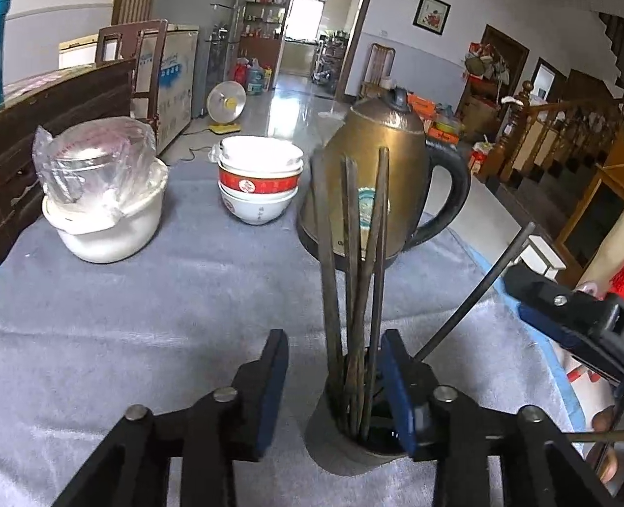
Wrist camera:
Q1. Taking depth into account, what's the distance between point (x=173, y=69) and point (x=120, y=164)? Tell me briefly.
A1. It's about 183 cm.

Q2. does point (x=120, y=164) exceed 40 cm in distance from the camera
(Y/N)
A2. N

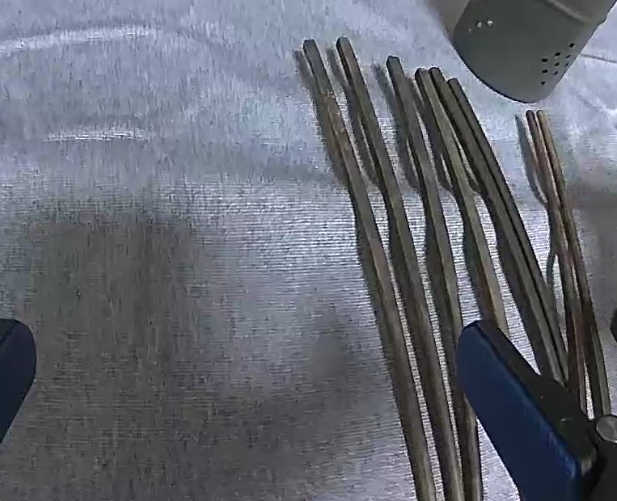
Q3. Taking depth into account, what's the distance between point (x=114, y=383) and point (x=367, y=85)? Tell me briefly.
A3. It's about 18 cm.

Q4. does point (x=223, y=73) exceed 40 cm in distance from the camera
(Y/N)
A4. N

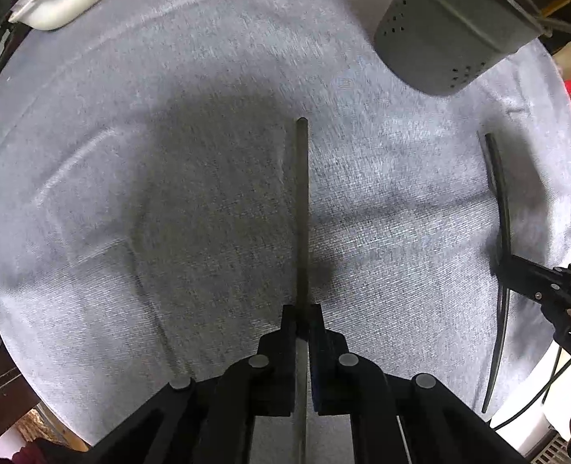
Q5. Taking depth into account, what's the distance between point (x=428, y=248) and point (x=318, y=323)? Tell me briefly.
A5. It's about 7 cm.

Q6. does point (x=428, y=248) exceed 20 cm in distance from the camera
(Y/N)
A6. N

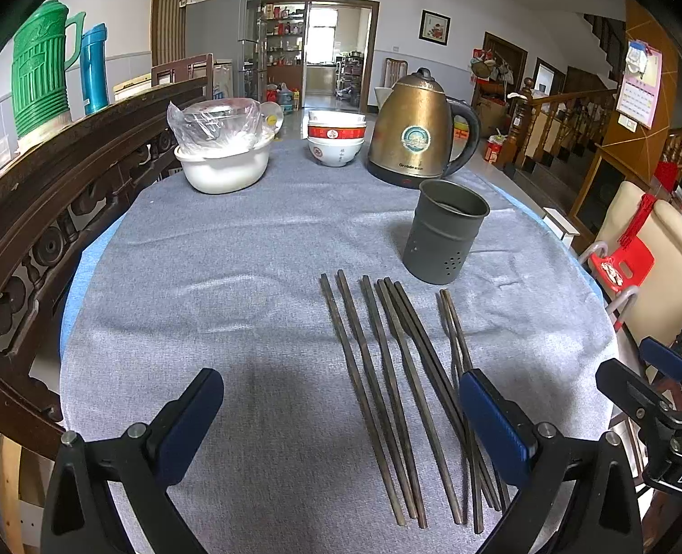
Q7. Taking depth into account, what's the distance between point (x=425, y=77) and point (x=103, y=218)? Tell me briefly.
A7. It's about 62 cm.

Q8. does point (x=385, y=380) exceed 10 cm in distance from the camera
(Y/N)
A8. Y

